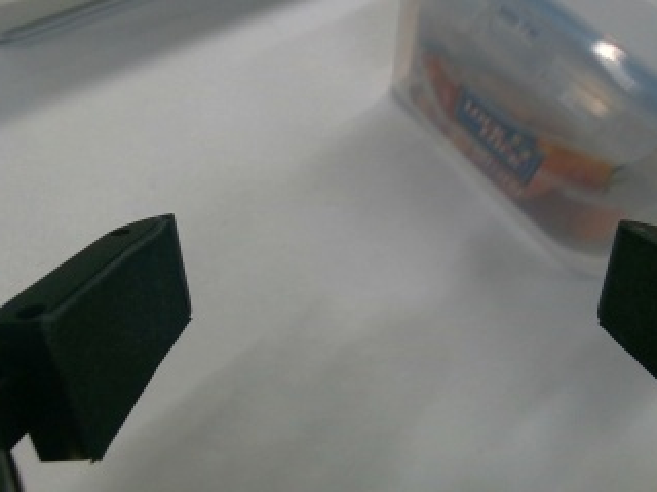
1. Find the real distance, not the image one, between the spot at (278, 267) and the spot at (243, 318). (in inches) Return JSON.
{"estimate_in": 0.8}
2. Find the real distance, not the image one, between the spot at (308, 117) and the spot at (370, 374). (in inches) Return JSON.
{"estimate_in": 4.0}
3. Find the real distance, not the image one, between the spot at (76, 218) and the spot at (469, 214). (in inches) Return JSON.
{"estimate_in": 5.2}
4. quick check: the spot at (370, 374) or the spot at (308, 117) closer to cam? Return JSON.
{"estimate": "spot at (370, 374)"}
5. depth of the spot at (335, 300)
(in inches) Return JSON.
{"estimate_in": 5.3}
